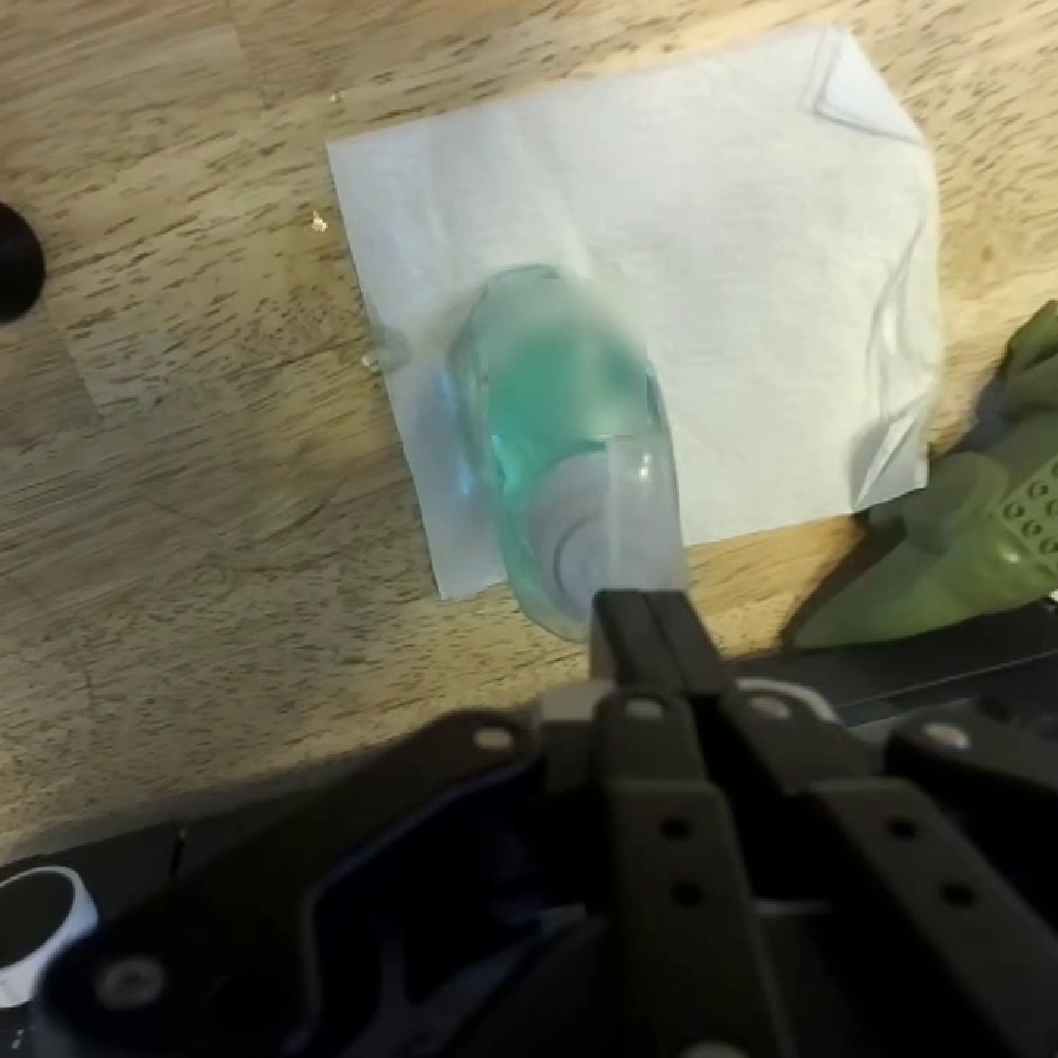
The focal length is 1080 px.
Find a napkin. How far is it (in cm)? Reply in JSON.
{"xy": [716, 178], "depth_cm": 30.5}
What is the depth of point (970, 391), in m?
0.33
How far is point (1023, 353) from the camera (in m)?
0.32
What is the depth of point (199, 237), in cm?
31.1
